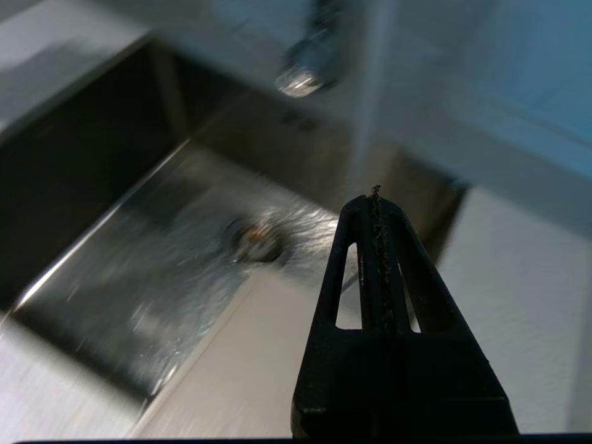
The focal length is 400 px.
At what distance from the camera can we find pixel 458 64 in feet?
1.605

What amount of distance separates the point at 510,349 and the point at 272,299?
0.220 m

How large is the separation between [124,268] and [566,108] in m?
0.631

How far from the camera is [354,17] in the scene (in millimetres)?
492

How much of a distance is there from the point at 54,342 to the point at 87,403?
0.913ft

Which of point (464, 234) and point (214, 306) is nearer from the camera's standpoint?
point (464, 234)

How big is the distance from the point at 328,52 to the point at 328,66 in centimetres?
1.9

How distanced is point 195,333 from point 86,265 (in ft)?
0.637

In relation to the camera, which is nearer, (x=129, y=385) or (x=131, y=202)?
(x=129, y=385)

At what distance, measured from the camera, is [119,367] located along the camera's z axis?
52.8cm

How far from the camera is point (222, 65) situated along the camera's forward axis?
1.961 feet

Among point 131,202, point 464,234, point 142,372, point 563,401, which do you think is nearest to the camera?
point 563,401

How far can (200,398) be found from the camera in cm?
32.0

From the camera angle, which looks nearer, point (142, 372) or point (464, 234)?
point (464, 234)

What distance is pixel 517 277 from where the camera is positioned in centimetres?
38.6

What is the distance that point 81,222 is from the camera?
645 millimetres

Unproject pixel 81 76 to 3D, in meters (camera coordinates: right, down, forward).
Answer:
(-0.274, -0.187, 0.536)

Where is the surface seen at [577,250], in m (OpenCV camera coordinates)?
(0.312, 0.032, 0.412)

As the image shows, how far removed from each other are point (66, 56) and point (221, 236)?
0.312 meters

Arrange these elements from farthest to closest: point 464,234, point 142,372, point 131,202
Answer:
1. point 131,202
2. point 142,372
3. point 464,234

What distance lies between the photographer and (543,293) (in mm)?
377

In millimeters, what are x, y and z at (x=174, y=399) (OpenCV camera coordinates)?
(-95, 139, 319)

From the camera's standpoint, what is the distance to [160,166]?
27.87 inches
